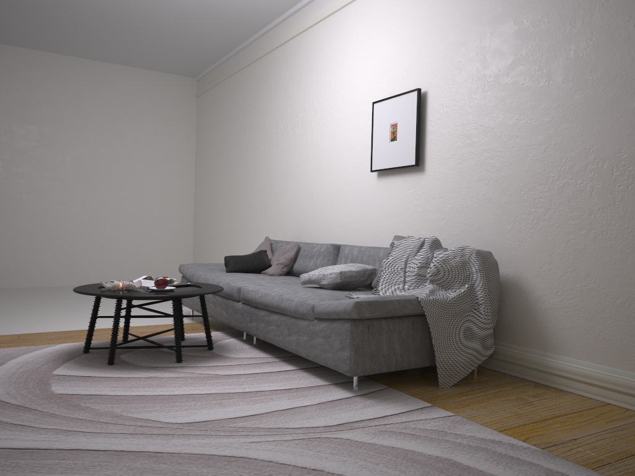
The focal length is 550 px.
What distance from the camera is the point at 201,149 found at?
840 cm

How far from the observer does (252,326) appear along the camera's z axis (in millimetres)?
3808

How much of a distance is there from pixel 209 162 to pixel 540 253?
5897 mm

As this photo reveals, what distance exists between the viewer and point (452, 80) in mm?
3827

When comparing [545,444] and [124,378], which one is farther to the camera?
[124,378]

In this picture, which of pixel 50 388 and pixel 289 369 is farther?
pixel 289 369

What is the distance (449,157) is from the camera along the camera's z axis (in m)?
3.85

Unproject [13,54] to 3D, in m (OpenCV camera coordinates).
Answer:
(-4.33, -2.45, 7.29)

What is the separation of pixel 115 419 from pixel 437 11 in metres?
3.35

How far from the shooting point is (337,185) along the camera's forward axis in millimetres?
5085

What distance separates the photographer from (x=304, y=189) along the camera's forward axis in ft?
18.4

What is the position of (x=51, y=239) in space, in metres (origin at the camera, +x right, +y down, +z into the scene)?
(-3.97, 0.01, 7.58)

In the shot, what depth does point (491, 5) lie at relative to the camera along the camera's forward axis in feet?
11.6

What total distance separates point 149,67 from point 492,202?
6.35 metres

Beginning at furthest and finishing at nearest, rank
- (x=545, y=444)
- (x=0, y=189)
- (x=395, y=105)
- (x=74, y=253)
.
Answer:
(x=74, y=253), (x=0, y=189), (x=395, y=105), (x=545, y=444)

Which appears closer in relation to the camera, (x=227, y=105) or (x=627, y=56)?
(x=627, y=56)

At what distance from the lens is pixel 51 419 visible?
233 centimetres

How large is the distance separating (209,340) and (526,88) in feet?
8.55

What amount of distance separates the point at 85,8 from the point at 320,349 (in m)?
5.03

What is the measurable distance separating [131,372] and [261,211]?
3552 mm

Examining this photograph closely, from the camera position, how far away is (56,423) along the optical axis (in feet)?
7.50

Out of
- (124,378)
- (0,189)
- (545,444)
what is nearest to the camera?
(545,444)

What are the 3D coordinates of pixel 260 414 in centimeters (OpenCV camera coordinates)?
(-35, 79, 246)
